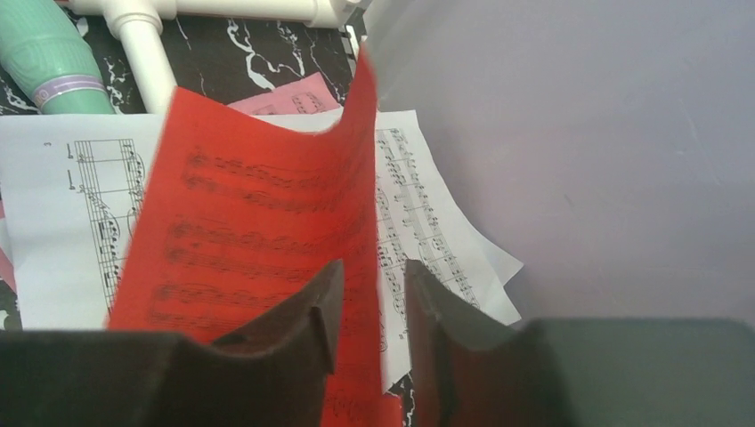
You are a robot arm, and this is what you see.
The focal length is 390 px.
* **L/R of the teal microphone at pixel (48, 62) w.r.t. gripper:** Left.
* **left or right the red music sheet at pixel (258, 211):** Left.
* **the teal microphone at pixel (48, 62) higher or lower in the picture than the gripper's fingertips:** Higher.
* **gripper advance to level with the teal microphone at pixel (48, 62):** 0.133m.
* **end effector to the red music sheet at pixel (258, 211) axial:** 0.077m.
